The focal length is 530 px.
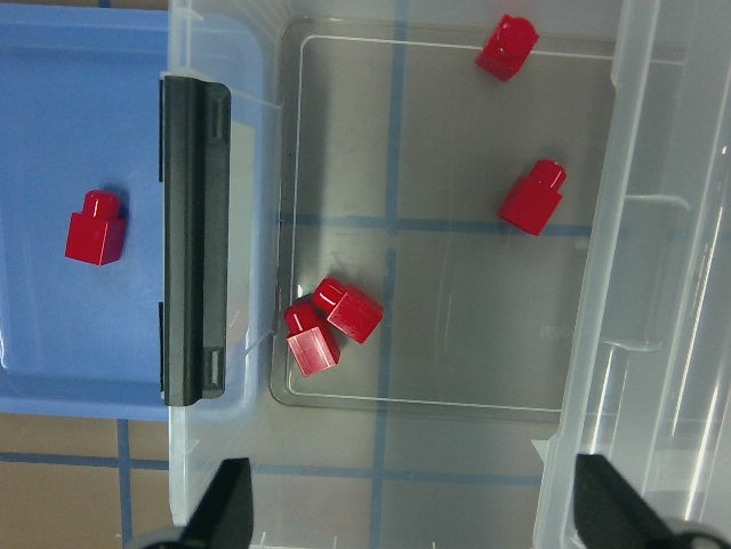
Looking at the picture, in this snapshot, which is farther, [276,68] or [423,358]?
[423,358]

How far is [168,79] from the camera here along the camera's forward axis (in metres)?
0.268

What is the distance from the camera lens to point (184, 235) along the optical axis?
0.929ft

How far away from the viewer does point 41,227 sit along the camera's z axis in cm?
45.6

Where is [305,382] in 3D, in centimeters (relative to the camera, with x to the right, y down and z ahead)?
(-5.7, 9.6, 47.9)

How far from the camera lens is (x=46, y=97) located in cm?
43.5

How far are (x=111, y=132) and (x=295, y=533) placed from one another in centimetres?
39.9

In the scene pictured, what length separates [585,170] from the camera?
44.2cm

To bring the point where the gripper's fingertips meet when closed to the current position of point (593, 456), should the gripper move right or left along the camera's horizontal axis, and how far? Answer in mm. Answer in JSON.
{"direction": "right", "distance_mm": 47}

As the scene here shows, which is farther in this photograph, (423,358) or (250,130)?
(423,358)

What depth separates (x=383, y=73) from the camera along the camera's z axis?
0.429m

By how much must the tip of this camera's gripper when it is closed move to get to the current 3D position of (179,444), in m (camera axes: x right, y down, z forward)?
(-0.123, 0.041, 0.152)

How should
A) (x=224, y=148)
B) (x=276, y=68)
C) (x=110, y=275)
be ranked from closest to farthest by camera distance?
1. (x=224, y=148)
2. (x=276, y=68)
3. (x=110, y=275)

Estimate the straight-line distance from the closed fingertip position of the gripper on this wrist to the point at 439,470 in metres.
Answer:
0.360

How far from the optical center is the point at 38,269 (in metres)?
0.463

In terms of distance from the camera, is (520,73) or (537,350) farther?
(537,350)

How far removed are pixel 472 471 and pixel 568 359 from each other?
13.7cm

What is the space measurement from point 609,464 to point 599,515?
0.044 feet

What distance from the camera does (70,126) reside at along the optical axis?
0.439 meters

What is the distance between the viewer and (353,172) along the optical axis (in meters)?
0.444

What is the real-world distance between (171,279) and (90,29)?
0.831 feet

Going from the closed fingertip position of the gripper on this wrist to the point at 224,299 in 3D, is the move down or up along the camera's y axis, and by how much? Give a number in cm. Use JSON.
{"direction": "up", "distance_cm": 4.5}

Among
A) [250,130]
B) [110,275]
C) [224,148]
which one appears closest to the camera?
[224,148]

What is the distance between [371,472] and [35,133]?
41.6 cm

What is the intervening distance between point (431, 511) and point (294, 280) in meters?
0.256

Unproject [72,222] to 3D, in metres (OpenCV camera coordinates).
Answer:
(-0.238, -0.044, 0.425)

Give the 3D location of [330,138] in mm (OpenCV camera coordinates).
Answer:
(-31, -114, 439)
